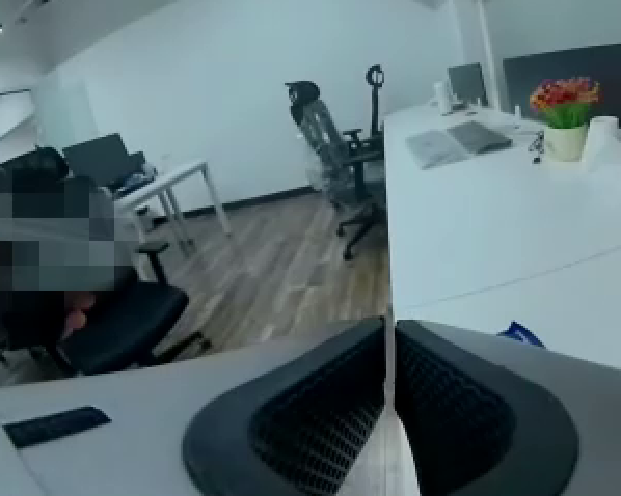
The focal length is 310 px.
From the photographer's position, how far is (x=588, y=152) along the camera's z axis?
45.6cm

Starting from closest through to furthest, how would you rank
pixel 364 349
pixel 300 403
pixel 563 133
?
pixel 300 403
pixel 364 349
pixel 563 133

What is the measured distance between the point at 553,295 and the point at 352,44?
309.9 centimetres

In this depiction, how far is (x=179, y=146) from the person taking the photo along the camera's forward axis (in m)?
3.57

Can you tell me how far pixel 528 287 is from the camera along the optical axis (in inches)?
12.66

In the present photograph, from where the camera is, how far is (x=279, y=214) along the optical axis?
128.30 inches

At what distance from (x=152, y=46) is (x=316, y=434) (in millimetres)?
4185

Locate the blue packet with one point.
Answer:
(524, 337)

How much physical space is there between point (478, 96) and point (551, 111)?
1.08m

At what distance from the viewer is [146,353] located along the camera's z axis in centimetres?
117.1

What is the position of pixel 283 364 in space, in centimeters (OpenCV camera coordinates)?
(-0.8, 3.2, 8.8)

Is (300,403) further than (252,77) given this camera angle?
No

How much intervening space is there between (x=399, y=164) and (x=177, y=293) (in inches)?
40.26

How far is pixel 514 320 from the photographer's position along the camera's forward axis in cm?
29.6

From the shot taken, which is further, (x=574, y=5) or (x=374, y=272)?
(x=374, y=272)

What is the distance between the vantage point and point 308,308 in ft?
5.80

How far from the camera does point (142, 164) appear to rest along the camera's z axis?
8.822ft

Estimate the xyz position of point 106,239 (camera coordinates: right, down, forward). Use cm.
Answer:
(-95.9, -0.2, 144.7)
